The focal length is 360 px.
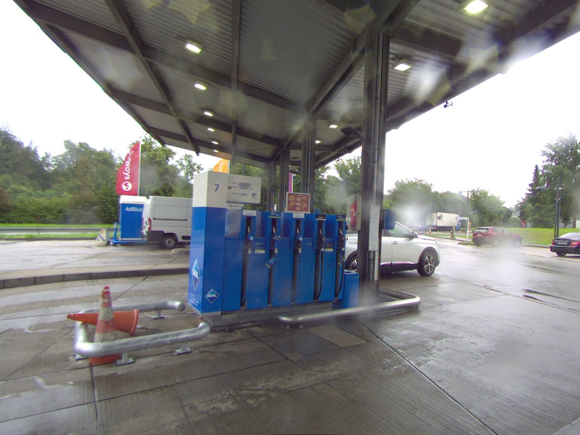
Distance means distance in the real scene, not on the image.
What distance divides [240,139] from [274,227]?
50.5 feet

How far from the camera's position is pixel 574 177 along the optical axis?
44861mm

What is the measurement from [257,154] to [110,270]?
1553 centimetres

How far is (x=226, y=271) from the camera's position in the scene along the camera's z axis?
4798mm

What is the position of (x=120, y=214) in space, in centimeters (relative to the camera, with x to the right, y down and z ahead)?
(-876, -17, 1901)

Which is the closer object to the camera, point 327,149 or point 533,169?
point 327,149

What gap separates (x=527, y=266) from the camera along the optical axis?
39.0 feet

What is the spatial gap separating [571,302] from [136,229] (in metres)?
18.7

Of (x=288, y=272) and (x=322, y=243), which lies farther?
(x=322, y=243)

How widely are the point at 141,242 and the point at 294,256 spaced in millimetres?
16134

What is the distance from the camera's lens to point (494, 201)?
7499cm

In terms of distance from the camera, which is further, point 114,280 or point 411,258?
point 411,258

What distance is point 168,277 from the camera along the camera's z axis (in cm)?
866

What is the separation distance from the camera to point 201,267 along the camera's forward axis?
4593 mm

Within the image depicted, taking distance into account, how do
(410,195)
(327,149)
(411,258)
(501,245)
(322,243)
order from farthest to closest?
1. (410,195)
2. (501,245)
3. (327,149)
4. (411,258)
5. (322,243)

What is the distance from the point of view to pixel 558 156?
48.4m

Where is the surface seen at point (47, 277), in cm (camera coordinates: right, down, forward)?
(-525, 126, 806)

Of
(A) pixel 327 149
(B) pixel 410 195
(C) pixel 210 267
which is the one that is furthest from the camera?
(B) pixel 410 195

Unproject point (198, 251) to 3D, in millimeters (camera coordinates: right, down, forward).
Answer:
(-1187, 428, 4722)

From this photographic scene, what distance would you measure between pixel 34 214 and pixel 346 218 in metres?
41.8

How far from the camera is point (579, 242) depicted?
1884cm

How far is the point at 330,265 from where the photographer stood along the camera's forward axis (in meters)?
5.67

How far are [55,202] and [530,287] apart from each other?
4432 cm
